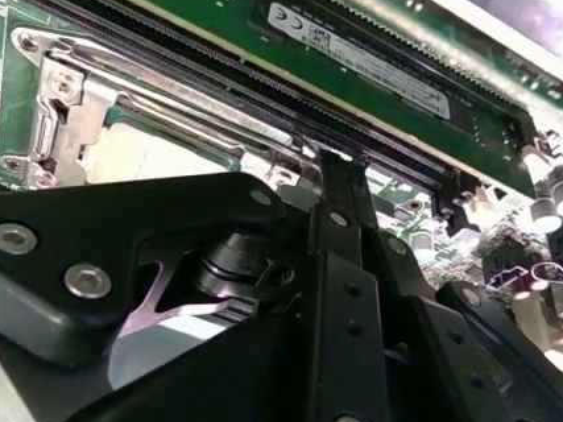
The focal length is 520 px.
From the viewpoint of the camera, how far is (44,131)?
0.533 feet

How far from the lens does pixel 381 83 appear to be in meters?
0.12

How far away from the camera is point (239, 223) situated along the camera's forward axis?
0.338 feet

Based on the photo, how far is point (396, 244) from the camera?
5.06 inches

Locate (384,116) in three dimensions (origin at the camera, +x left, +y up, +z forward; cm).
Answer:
(-2.2, 2.0, 11.0)

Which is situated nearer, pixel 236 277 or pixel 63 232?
pixel 63 232

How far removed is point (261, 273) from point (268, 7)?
0.06 m

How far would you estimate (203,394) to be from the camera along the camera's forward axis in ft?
0.22

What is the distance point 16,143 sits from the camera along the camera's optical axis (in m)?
0.18

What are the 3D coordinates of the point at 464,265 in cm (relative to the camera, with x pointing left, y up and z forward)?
(-6.9, -2.1, 19.5)

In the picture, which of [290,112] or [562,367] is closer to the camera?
[290,112]

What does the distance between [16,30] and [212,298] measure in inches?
3.65

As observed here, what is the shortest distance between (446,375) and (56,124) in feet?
0.44

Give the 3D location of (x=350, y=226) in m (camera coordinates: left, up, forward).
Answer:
(-0.016, -0.003, 0.119)

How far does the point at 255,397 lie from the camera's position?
7.0cm

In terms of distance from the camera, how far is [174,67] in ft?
0.46

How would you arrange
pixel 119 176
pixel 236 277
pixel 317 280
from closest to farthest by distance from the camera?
1. pixel 317 280
2. pixel 236 277
3. pixel 119 176

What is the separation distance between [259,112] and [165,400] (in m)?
0.10

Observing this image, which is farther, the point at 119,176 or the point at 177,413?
the point at 119,176

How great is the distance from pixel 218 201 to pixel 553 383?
0.241ft

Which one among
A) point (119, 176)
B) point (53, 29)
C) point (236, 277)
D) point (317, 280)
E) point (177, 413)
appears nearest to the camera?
point (177, 413)

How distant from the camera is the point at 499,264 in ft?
0.60

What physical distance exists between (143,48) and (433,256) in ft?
0.38
